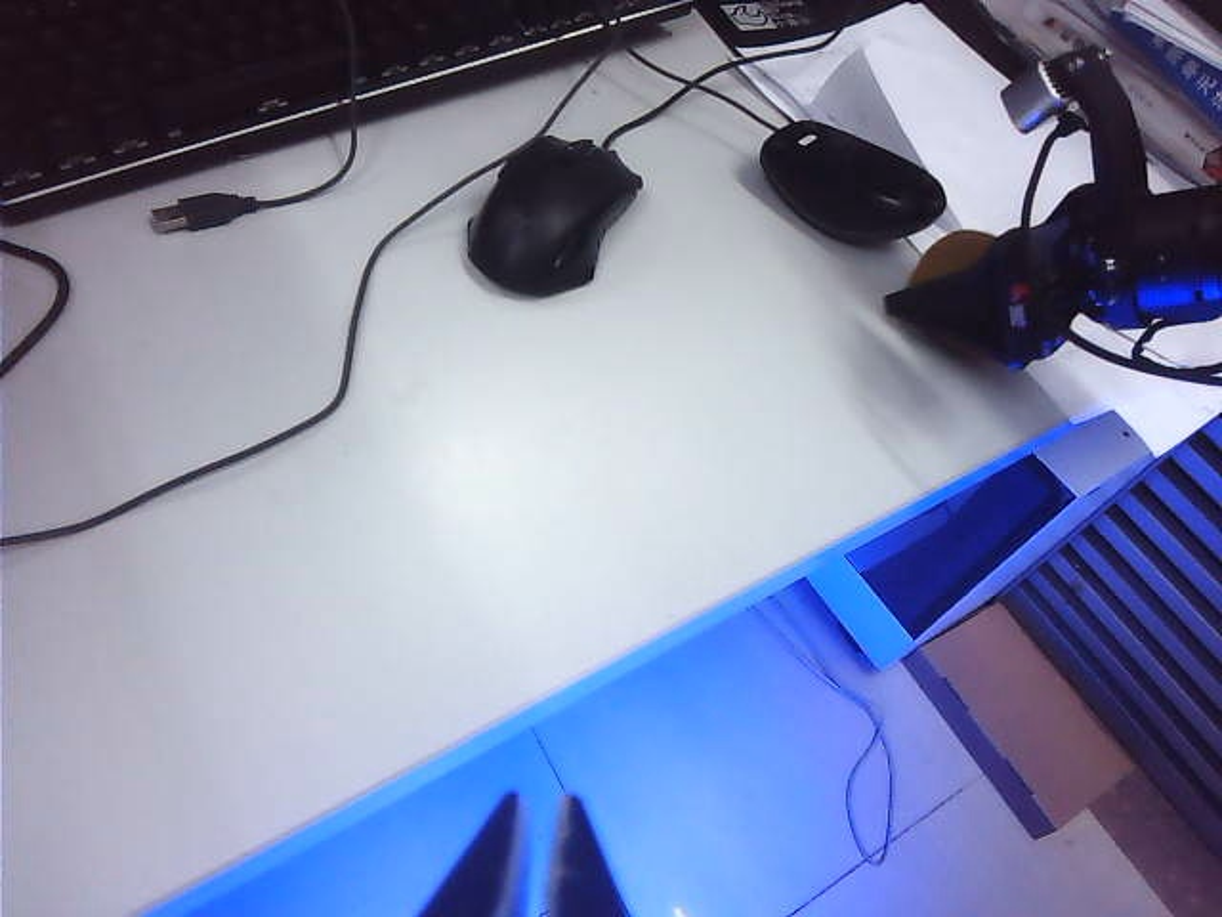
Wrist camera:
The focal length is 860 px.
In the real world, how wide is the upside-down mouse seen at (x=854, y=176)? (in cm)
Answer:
The true width of the upside-down mouse seen at (x=854, y=176) is 5.9 cm.
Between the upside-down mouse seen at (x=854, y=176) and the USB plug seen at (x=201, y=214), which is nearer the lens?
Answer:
In this photo, of the USB plug seen at (x=201, y=214) and the upside-down mouse seen at (x=854, y=176), the one closer to the camera is the USB plug.
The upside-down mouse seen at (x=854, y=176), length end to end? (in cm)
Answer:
Measured end to end, the upside-down mouse seen at (x=854, y=176) is approximately 10.3 cm.
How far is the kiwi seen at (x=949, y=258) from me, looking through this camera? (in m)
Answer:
The kiwi seen at (x=949, y=258) is at a depth of 0.443 m.
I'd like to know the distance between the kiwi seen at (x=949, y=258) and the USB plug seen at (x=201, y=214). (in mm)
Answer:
The direct distance between the kiwi seen at (x=949, y=258) and the USB plug seen at (x=201, y=214) works out to 362 mm.
